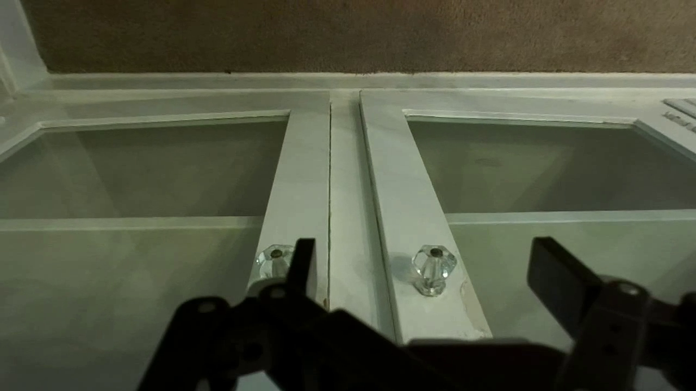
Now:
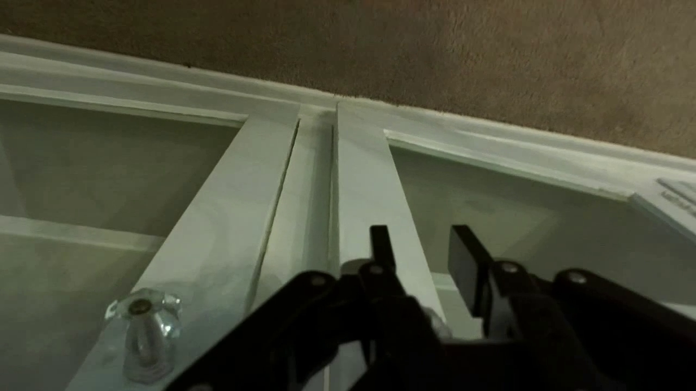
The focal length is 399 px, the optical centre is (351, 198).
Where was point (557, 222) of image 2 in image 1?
[571, 155]
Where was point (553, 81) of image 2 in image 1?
[554, 25]
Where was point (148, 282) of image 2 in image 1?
[264, 244]
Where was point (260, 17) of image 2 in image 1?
[282, 19]
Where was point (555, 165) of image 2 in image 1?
[561, 105]
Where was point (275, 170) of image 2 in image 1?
[323, 153]
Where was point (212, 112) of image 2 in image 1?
[261, 111]
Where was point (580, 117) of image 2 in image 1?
[585, 54]
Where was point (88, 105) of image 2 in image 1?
[165, 123]
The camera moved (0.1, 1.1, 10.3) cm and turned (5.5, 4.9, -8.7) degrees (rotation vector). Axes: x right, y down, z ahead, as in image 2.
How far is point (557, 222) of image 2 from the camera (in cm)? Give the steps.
In image 1: (571, 155)
Lens distortion: small
With the camera's turn undone = (571, 155) rotated by (-5.5, -4.9, 8.7) degrees = (529, 224)
Shift in x = 529 - 557 = -28 px
Pixels from centre = 529 - 351 = 178 px
Depth = (focal length · move right - pixels from centre · move ahead) / shift = (399 · 0.1 - 178 · 10.3) / (-28) = (39.9 - 1833.4) / (-28) = -1793.5 / (-28) = 64.1 cm
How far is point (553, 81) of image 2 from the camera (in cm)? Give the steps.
In image 1: (554, 25)
Lens distortion: small
With the camera's turn undone = (554, 25) rotated by (-5.5, -4.9, 8.7) degrees = (526, 102)
Shift in x = 526 - 553 = -27 px
Pixels from centre = 526 - 351 = 175 px
Depth = (focal length · move right - pixels from centre · move ahead) / shift = (399 · 0.1 - 175 · 10.3) / (-27) = (39.9 - 1802.5) / (-27) = -1762.6 / (-27) = 65.3 cm
